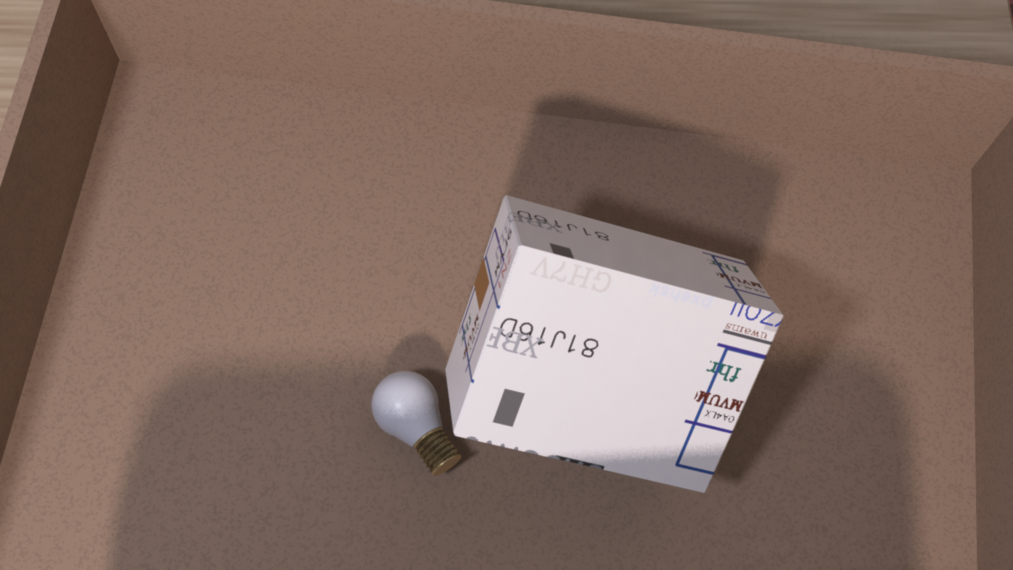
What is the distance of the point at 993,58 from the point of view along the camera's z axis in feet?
1.911

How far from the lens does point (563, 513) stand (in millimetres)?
492

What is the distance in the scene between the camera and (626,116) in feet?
1.814

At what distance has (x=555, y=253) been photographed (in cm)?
41.7

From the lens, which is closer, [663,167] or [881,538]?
[881,538]

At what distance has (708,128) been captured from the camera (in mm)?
553

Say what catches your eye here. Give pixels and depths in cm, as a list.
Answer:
- box [607, 346]: 43.3 cm

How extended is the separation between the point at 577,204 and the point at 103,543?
23.9cm

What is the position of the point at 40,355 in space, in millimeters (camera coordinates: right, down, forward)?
(-191, 29, 511)

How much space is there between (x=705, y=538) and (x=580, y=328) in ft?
0.384

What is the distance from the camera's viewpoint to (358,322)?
52.0 centimetres

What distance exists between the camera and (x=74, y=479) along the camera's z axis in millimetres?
492

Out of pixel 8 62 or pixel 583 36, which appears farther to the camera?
pixel 8 62

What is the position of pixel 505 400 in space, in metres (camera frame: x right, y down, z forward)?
(0.000, 0.041, 0.437)

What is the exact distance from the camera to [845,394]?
51.4cm

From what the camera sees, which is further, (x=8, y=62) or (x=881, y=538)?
(x=8, y=62)

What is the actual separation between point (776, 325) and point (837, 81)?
0.414 ft

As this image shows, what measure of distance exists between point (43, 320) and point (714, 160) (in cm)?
29.6
